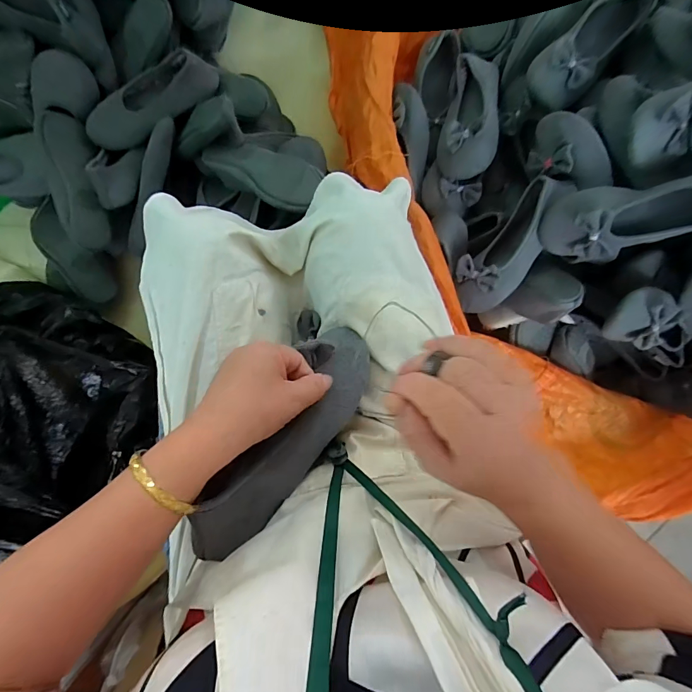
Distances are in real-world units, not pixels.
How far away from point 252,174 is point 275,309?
28.8 centimetres

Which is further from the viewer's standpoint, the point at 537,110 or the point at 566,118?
the point at 537,110

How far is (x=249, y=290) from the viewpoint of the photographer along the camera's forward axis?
418 millimetres

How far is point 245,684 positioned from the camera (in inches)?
6.52

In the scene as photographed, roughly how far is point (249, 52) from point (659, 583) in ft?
3.597

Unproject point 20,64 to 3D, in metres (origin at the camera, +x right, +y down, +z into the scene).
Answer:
(-0.564, -0.487, 0.679)

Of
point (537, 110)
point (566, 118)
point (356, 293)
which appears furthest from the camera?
point (537, 110)

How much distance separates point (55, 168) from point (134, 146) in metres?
0.133

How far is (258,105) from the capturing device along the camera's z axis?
29.08 inches

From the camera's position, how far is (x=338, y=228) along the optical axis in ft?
1.357

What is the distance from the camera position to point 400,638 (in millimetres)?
196

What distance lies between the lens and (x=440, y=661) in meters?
0.177

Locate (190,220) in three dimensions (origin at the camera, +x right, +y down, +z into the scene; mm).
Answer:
(-164, -132, 414)

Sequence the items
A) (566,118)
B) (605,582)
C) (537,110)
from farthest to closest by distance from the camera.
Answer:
(537,110) > (566,118) > (605,582)

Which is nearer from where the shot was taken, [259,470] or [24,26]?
[259,470]

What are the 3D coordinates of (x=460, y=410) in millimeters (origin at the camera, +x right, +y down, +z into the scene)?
(62, 35, 211)

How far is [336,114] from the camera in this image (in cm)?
76.3

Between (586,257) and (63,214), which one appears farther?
(63,214)

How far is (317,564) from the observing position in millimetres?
233

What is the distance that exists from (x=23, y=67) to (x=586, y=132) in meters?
0.932

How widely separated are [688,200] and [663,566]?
49.4cm

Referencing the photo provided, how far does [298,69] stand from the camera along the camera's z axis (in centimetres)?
88.6

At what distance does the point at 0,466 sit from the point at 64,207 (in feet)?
1.370
